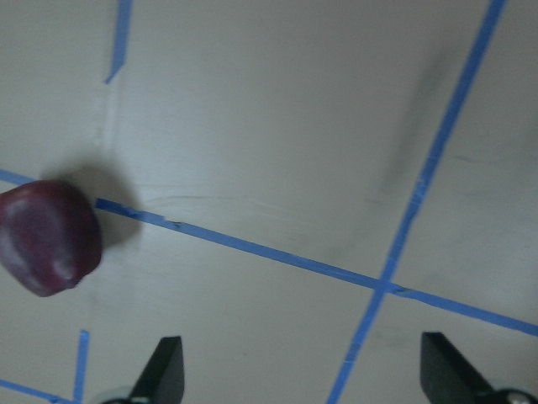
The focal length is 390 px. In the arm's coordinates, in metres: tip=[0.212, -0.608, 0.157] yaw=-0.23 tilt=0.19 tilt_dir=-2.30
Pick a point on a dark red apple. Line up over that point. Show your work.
Dark red apple: at (51, 243)
Going straight down, the gripper lands at: (305, 221)
Error right in the image ≈ -0.186 m
Error up in the image ≈ -0.004 m
Image right, in the arm's axes = (cos(yaw), sin(yaw)) = (cos(-0.23), sin(-0.23)) = (0.974, -0.228)
Image up, in the arm's axes = (-sin(yaw), cos(yaw)) = (0.228, 0.974)
Move = error right · image right + error up · image up = -0.186 · (0.974, -0.228) + (-0.004) · (0.228, 0.974) = (-0.182, 0.039) m
Goal = tip + move = (0.212, -0.608) + (-0.182, 0.039) = (0.030, -0.569) m
Length of the move = √((-0.182)² + 0.039²) = 0.186 m
Lined up before moving (within 0.02 m)? 0.186 ≥ 0.02, so no
